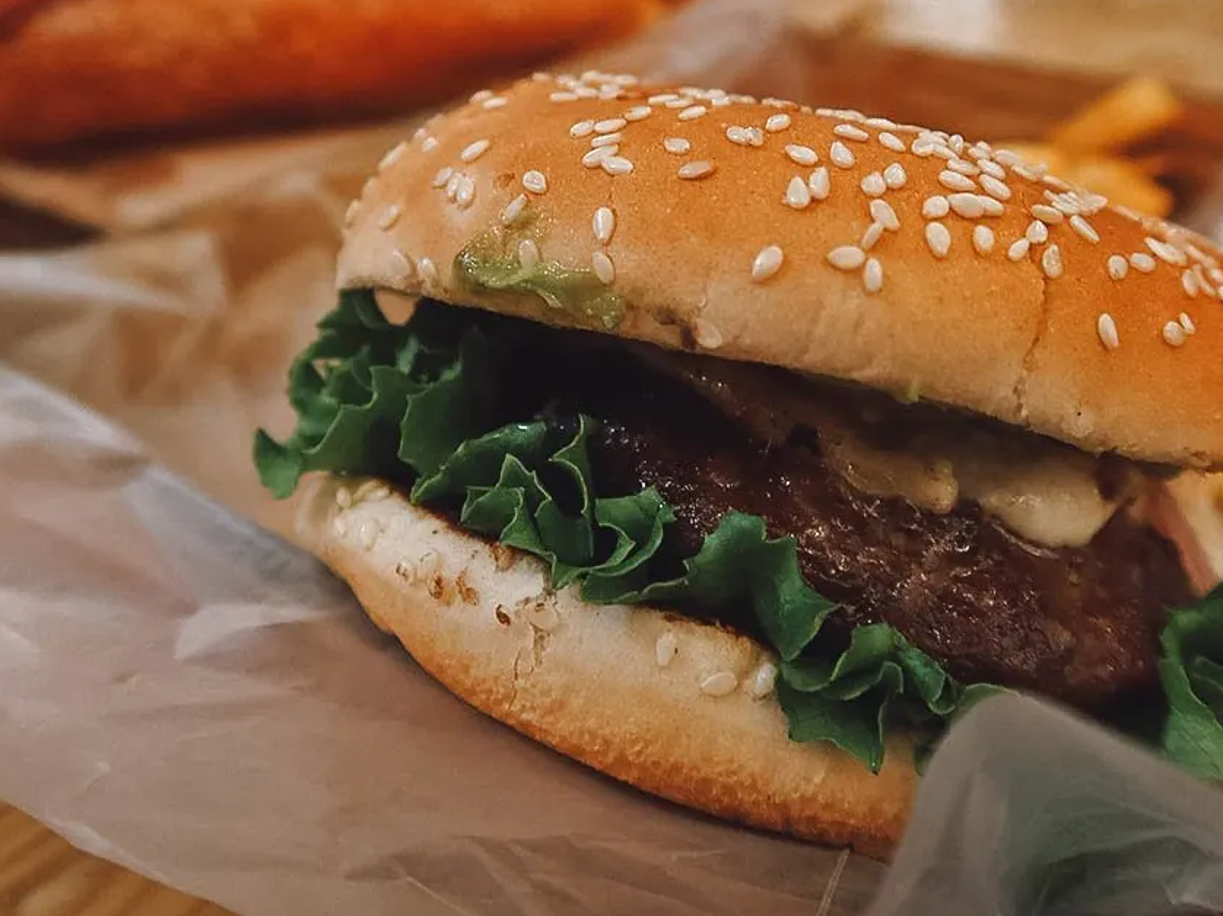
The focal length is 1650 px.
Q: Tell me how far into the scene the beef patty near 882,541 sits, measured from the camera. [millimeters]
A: 182 mm
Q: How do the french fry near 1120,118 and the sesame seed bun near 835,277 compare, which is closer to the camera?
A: the sesame seed bun
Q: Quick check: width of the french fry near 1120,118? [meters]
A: 0.011 m
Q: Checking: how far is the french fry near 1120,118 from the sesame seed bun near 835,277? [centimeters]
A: 15.6 cm
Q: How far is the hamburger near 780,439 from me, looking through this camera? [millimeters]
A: 189 mm
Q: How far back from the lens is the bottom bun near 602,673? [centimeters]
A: 18.0 cm
